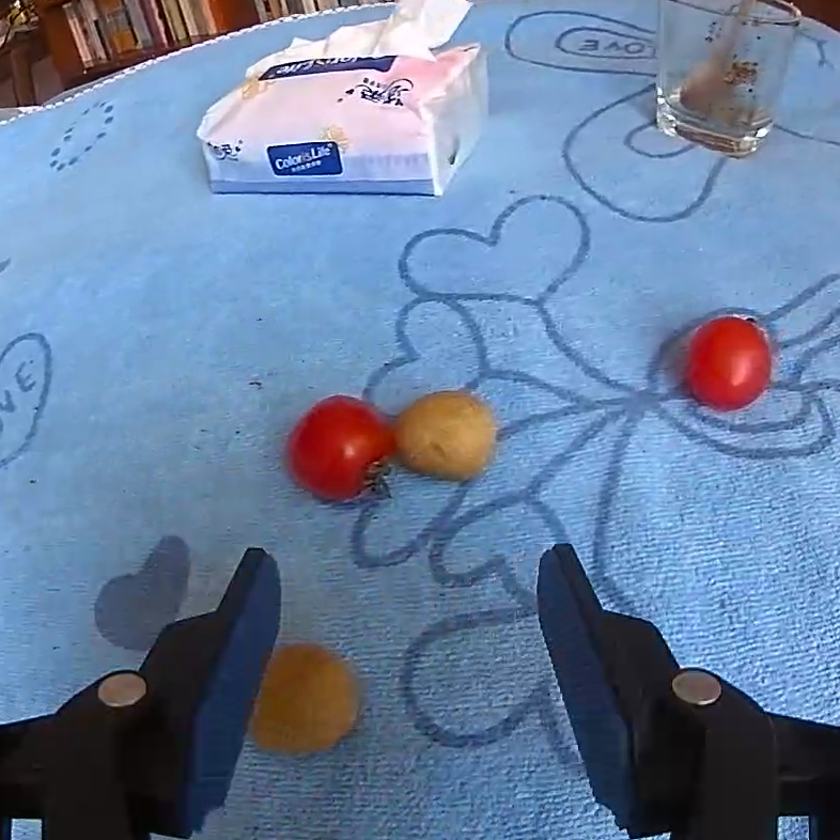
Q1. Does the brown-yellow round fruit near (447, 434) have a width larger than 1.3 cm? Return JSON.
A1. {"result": true}

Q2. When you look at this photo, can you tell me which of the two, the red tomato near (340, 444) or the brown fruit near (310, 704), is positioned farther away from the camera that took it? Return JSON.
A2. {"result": "red tomato"}

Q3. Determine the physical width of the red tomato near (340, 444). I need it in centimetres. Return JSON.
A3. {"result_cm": 2.7}

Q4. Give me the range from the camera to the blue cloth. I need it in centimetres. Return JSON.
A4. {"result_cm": 27.8}

